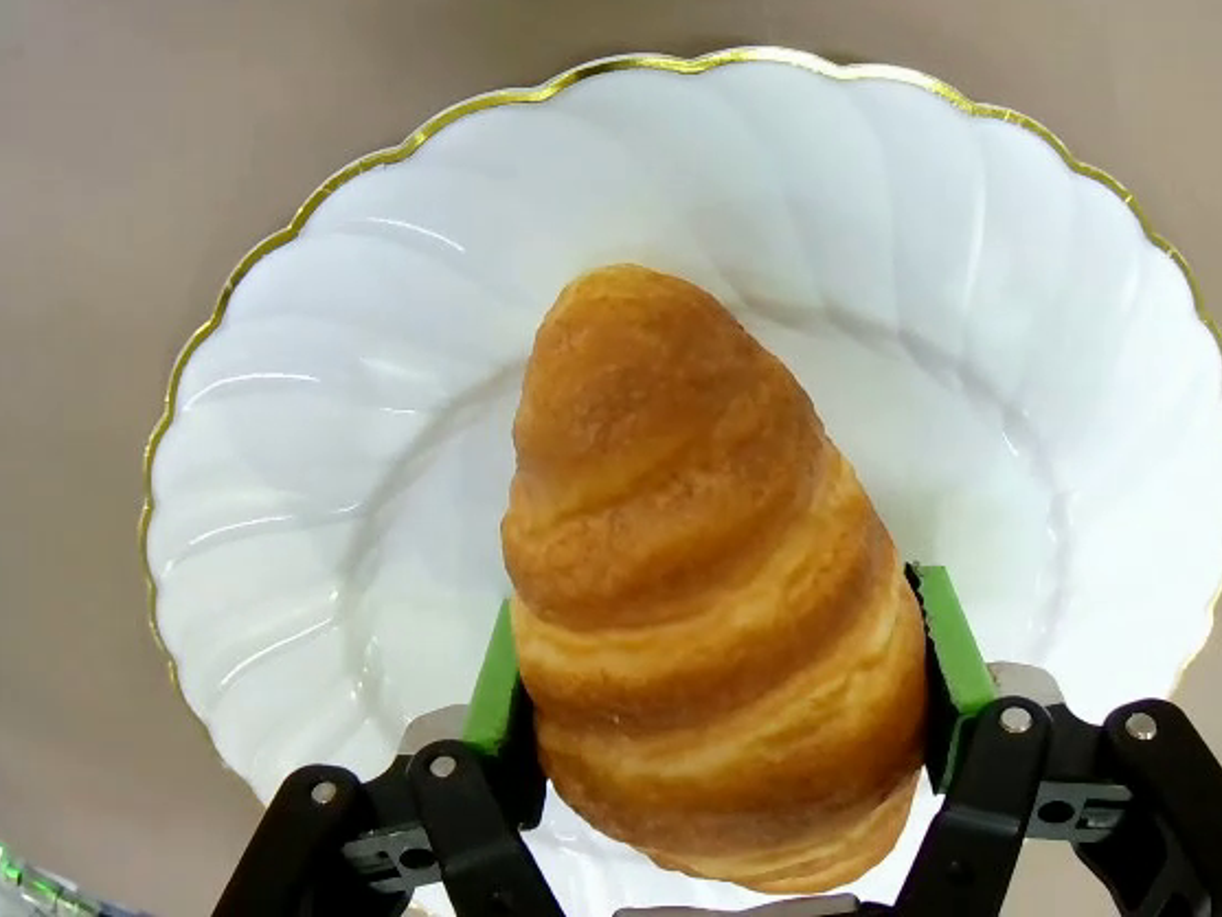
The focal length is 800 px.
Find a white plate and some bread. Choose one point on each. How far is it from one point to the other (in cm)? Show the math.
White plate: pixel (999, 345), depth ≈ 11.9 cm
Bread: pixel (716, 610), depth ≈ 10.0 cm
Difference in the image plane ≈ 5.9 cm
Depth difference = 11.9 - 10.0 = 1.9 cm
Total distance = sqrt(difference in the image plane^2 + depth difference^2) = sqrt(5.9^2 + 1.9^2) = 6.2 cm
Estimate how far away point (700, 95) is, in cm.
9.8
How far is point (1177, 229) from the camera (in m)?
0.12
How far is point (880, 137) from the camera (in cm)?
10.1
